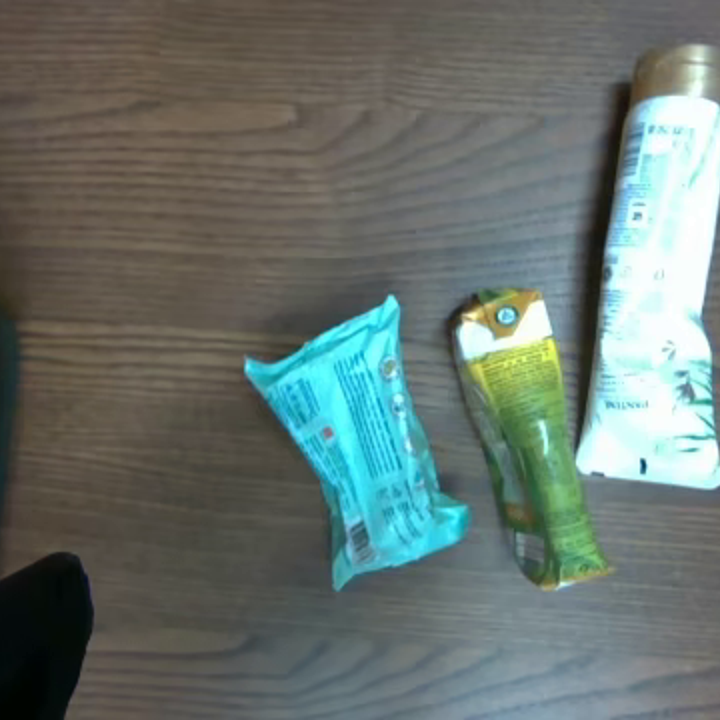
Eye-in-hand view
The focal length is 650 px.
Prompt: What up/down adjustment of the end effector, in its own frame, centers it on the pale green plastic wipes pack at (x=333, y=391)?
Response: Down 7.9 cm.

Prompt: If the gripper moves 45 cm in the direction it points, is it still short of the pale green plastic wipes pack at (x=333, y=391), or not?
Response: No.

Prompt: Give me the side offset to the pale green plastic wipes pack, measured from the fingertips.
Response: Left 4.1 cm.

